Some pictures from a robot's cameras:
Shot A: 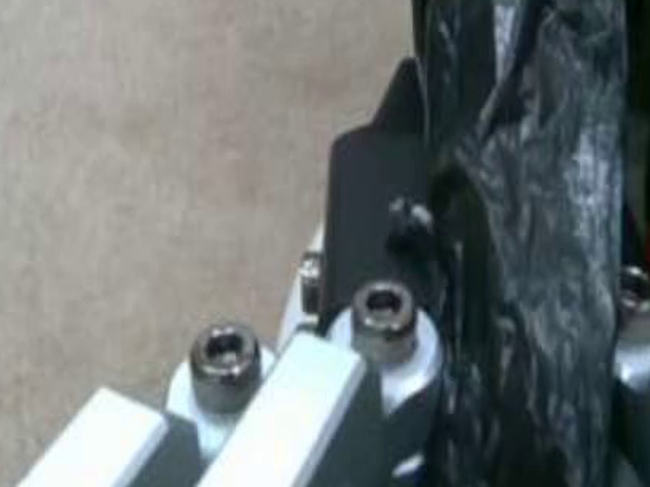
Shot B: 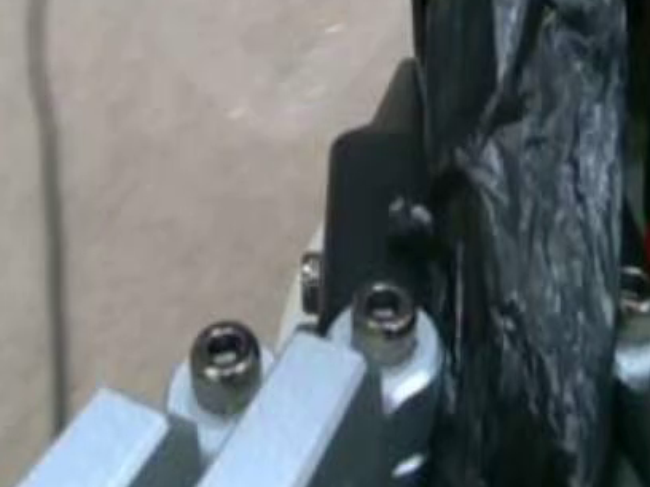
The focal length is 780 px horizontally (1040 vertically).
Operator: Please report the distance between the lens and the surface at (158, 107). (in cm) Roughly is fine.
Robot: 63
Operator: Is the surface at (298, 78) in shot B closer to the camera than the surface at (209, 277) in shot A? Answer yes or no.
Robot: no
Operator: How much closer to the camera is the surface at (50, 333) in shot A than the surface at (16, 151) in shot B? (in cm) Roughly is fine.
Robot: 10
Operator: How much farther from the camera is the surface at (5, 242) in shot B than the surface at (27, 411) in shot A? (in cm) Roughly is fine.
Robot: 8
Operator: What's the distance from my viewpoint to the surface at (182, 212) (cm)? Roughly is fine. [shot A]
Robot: 55
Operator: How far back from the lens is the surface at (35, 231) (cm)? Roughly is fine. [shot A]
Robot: 57
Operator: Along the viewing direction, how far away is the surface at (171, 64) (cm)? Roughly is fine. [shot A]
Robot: 62
